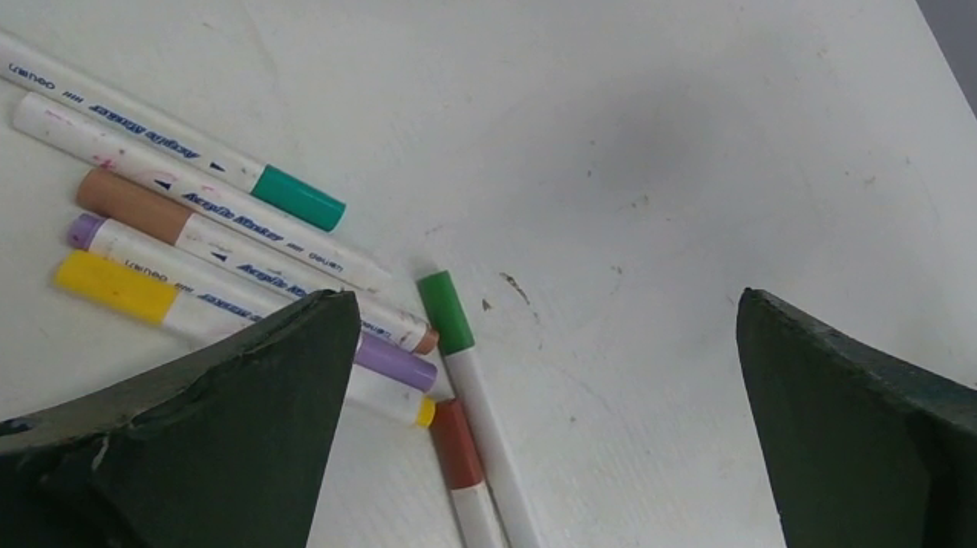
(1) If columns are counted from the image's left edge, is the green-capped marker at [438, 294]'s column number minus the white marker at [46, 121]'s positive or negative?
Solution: positive
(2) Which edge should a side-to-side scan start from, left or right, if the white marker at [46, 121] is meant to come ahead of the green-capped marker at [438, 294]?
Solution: left
